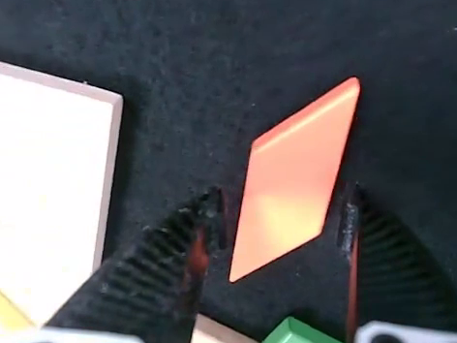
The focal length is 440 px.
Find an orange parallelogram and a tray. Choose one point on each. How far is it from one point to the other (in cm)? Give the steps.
Orange parallelogram: at (292, 182), depth ≈ 13.4 cm
Tray: at (32, 159), depth ≈ 13.6 cm
Offset in the image plane ≈ 8.0 cm
Depth offset = 13.6 - 13.4 = 0.2 cm
Distance = sqrt(offset in the image plane^2 + depth offset^2) = sqrt(8.0^2 + 0.2^2) = 8.0 cm
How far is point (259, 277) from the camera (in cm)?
15.7
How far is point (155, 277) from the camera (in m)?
0.094
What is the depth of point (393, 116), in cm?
13.2
